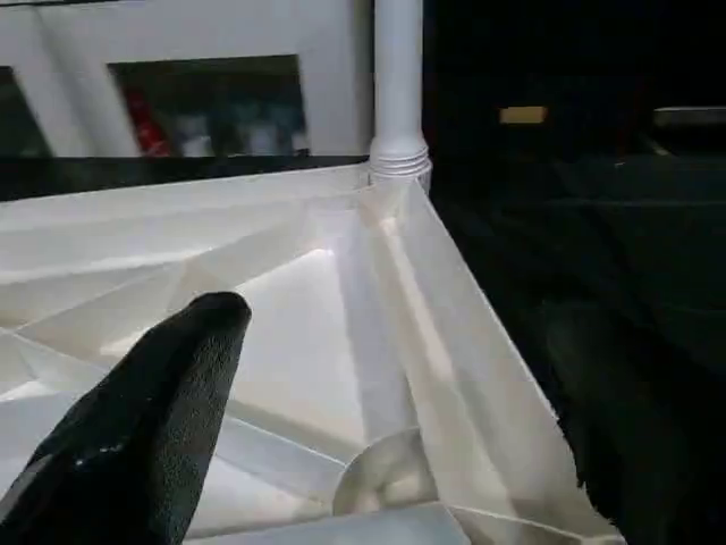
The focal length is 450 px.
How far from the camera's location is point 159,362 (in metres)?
0.071

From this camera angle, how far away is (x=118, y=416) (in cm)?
6.2

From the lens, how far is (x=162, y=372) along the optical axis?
0.069m

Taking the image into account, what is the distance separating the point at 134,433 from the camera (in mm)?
60

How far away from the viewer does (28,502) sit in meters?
0.050

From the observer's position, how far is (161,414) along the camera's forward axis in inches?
2.56
